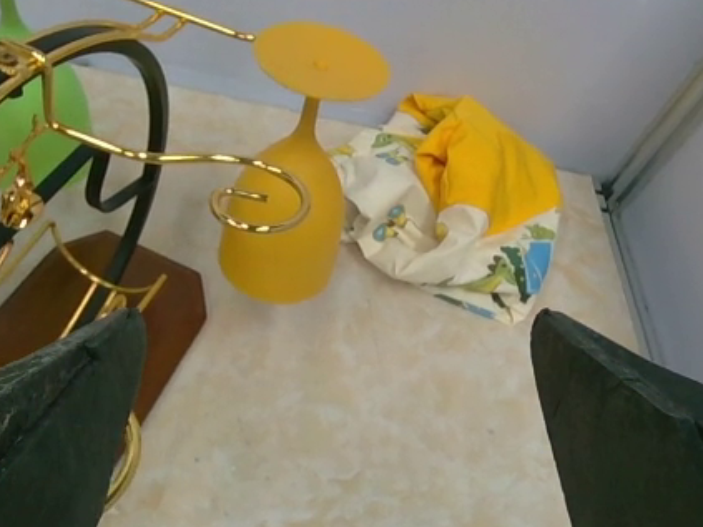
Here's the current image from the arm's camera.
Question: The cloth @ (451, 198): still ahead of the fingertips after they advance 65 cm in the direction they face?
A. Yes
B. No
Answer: B

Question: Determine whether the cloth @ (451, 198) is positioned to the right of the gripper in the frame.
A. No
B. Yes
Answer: B

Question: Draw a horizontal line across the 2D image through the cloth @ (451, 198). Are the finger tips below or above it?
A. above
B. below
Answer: B

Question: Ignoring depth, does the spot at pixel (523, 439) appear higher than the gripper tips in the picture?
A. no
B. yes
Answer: A

